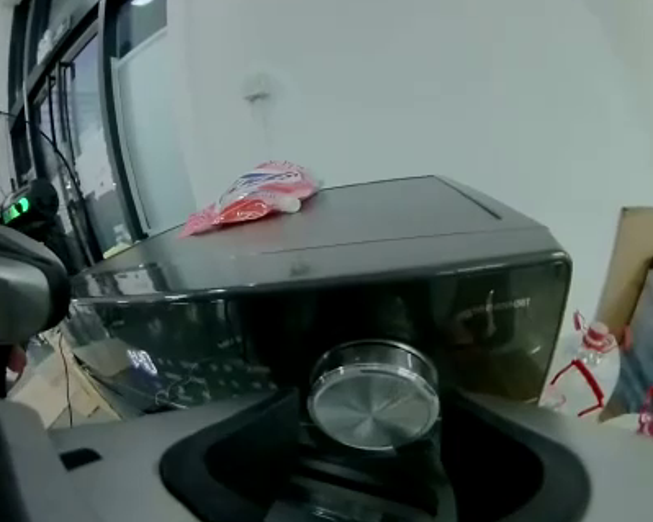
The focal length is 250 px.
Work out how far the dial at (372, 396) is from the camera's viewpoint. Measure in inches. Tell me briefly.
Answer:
Relative to the camera, the dial at (372, 396) sits at a depth of 3.7 inches.
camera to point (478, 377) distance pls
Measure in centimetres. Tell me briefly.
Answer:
The camera sees point (478, 377) at a depth of 10.5 centimetres.
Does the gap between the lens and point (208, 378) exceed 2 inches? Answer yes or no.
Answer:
Yes
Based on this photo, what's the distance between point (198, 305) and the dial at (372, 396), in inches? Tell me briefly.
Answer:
The real-world distance between point (198, 305) and the dial at (372, 396) is approximately 3.9 inches.
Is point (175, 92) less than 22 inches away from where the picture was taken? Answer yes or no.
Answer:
No
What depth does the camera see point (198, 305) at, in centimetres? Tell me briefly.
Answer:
The estimated depth of point (198, 305) from the camera is 12.5 centimetres.
